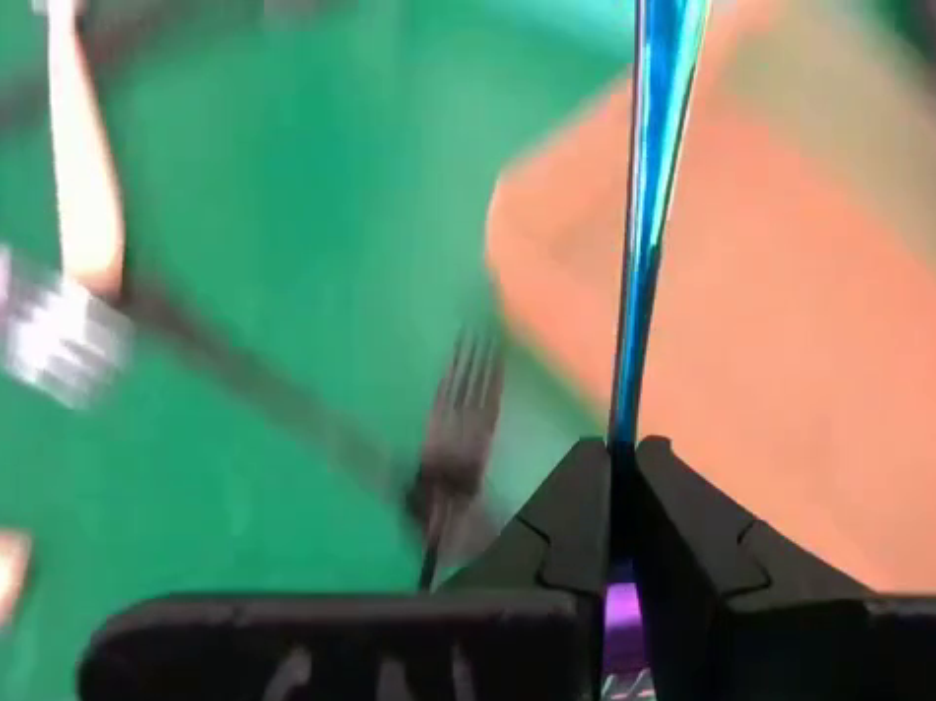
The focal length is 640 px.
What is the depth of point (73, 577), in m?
0.236
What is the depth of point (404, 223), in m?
0.309
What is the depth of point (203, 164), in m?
0.299
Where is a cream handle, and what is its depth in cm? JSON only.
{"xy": [89, 205], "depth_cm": 27.6}
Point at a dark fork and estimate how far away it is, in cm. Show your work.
Pixel: (471, 386)
Opposite edges: (422, 451), (483, 468)
Size in the image = sqrt((483 - 422)^2 + (468 - 451)^2) = 63 px
Real size ≈ 2.7 cm
Distance from the camera = focal length * real size / size in the image = 640 * 2.7 / 63 = 27.4 cm
